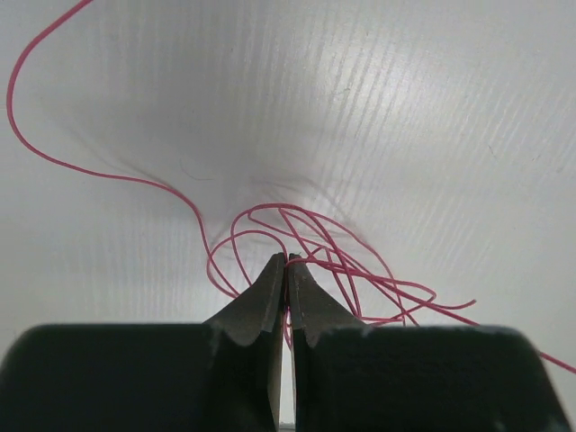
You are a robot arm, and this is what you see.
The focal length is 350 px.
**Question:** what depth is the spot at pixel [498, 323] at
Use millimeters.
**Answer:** 207 millimeters.

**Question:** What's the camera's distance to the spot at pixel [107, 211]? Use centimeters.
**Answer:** 15.6 centimeters.

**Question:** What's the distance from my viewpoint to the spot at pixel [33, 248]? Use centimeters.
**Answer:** 16.2 centimeters.

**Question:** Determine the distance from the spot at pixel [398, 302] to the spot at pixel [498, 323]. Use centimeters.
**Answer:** 7.0 centimeters.

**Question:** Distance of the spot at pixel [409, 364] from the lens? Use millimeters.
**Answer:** 29 millimeters.

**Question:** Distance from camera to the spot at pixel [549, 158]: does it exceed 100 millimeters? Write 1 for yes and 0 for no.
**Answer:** 1

